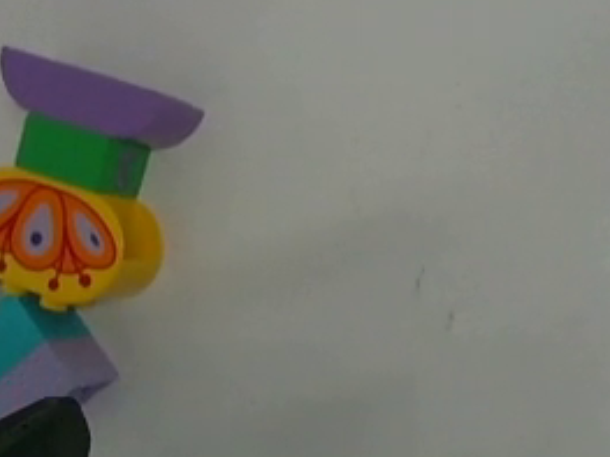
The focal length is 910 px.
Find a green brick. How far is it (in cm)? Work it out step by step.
Location: (91, 161)
Edges: (22, 139), (142, 174)
Apparent size = √((142 − 22)² + (174 − 139)²) = 125 px
Actual size ≈ 4.1 cm
Depth = focal length × actual size ÷ apparent size = 910 × 4.1 ÷ 125 = 29.8 cm
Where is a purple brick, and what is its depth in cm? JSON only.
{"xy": [70, 365], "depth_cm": 31.0}
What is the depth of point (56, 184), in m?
0.302
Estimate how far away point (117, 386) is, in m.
0.336
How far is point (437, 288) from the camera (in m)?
0.310
